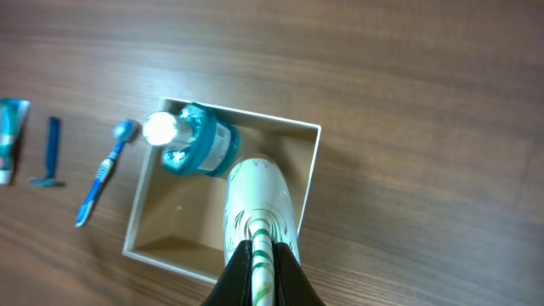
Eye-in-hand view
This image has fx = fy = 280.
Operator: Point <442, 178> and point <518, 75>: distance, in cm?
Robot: About 17.0 centimetres.
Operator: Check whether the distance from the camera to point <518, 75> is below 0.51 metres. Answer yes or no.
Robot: Yes.
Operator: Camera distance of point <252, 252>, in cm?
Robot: About 8.2 centimetres.
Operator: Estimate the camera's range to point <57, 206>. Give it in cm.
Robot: About 44.1 centimetres.
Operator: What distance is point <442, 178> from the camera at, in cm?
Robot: About 36.0 centimetres.
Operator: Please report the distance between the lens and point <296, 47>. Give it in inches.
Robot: About 16.2 inches.
